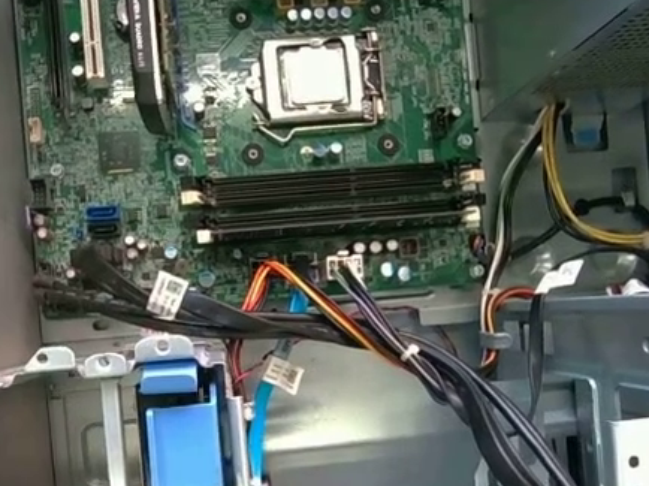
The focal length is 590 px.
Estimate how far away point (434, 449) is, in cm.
34.5
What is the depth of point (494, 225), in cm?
33.4
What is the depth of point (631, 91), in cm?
30.9
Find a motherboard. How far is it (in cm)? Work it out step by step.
Pixel: (235, 111)
Opposite edges: (26, 129), (473, 120)
Size in pixels = sqrt((473 - 26)^2 + (129 - 120)^2) = 447 px
True size ≈ 24.3 cm
Depth = focal length * true size / size in pixels = 590 * 24.3 / 447 = 32.1 cm
